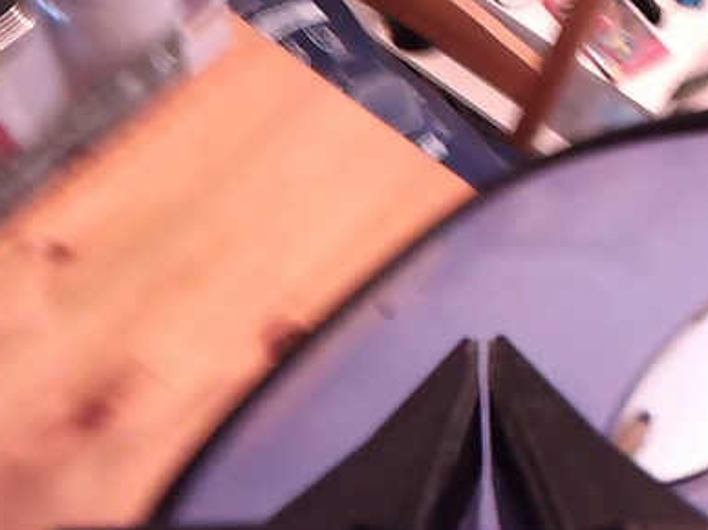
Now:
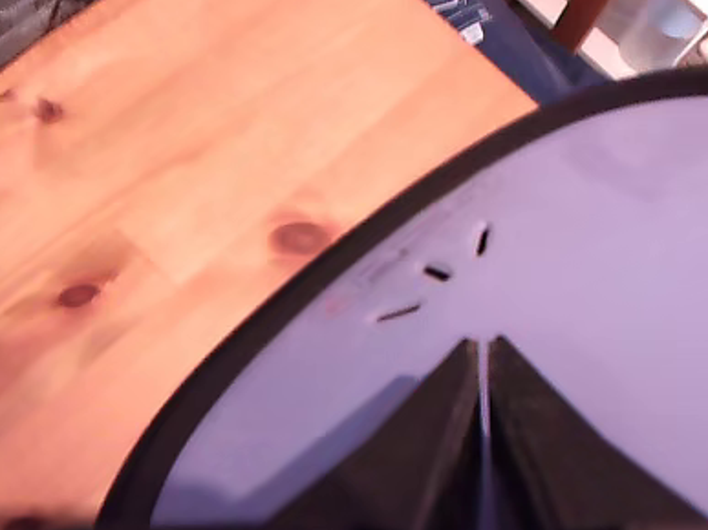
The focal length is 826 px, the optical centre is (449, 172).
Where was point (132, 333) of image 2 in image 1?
[145, 446]
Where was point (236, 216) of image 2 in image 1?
[232, 330]
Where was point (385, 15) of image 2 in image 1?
[351, 141]
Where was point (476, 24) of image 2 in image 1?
[440, 143]
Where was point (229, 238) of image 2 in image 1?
[227, 351]
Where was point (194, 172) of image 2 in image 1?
[192, 295]
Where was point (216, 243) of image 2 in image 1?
[216, 357]
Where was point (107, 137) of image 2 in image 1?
[112, 272]
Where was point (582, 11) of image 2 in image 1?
[532, 120]
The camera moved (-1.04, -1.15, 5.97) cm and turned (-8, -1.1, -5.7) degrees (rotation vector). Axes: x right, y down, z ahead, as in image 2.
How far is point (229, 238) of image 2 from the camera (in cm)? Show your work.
In image 1: (227, 351)
Lens distortion: small
With the camera's turn undone = (227, 351) rotated by (8, 1.1, 5.7) degrees = (237, 211)
Parallax in y = 211 − 238 = -27 px
Pixels from centre = 211 − 172 = 39 px
Depth = (focal length × move down − pixels from centre × move ahead) ÷ parallax = (826 × (-1.15) − 39 × 5.97) ÷ (-27) = (-949.9 − 232.83) ÷ (-27) = -1182.73 ÷ (-27) = 43.8 cm
